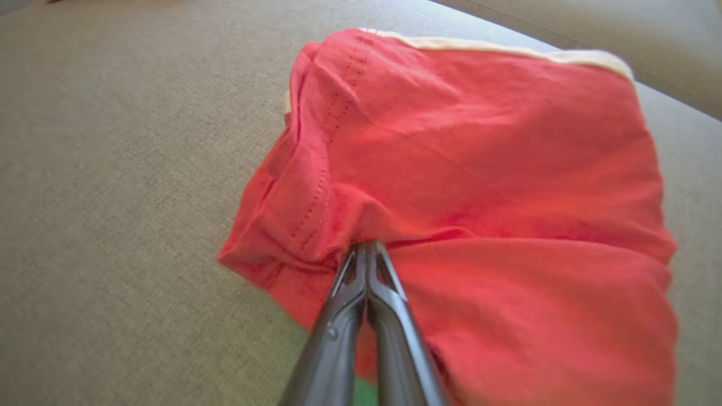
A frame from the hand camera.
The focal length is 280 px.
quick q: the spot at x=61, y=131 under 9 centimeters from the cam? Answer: No.
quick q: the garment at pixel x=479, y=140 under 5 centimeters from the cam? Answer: No.
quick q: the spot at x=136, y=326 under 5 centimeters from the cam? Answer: No.
